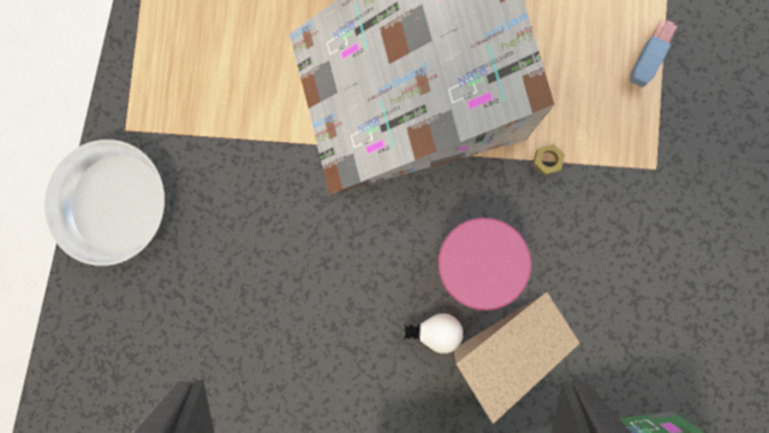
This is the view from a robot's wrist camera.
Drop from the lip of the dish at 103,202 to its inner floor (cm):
1.8 centimeters
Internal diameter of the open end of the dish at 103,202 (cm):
9.0 centimeters
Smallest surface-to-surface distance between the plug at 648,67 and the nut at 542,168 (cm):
7.3 centimeters
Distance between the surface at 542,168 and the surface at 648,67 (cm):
10.2 centimeters
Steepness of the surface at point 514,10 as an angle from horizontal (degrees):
33°
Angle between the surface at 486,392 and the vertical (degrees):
55°
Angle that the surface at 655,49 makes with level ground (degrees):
1°
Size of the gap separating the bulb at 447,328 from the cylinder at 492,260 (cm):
1.3 centimeters
